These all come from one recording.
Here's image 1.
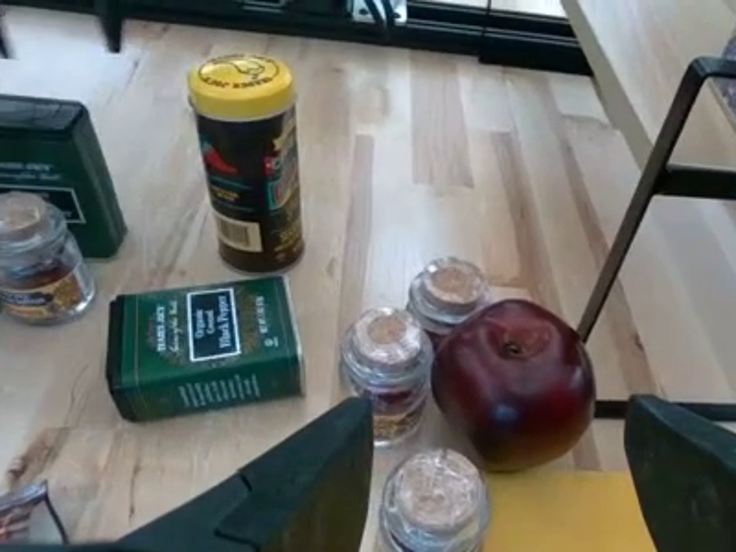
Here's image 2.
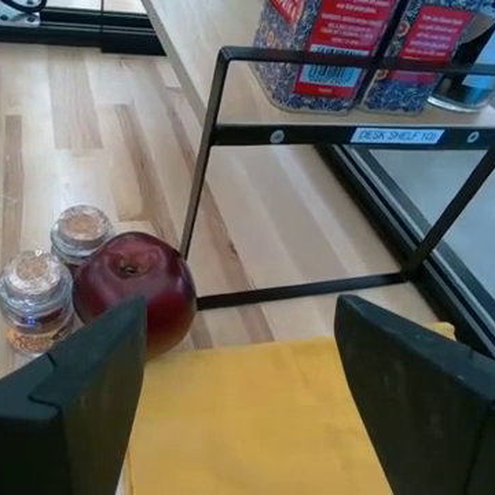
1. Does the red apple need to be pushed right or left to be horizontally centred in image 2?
right
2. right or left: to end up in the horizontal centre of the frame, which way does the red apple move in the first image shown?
left
